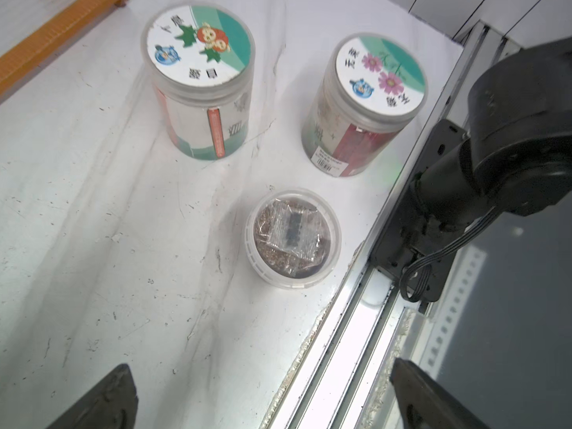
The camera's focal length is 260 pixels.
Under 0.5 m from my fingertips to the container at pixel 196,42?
Yes.

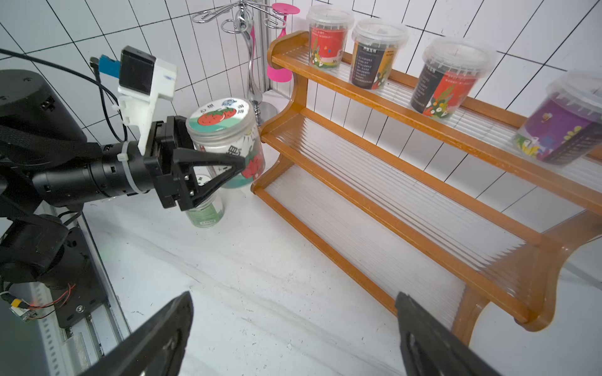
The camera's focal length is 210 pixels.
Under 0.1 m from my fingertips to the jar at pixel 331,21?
No.

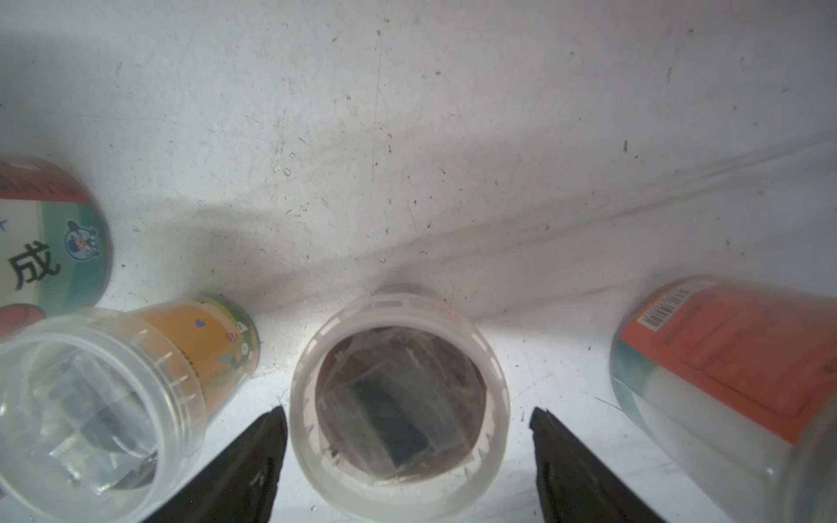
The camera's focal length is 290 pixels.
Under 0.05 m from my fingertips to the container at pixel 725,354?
No.

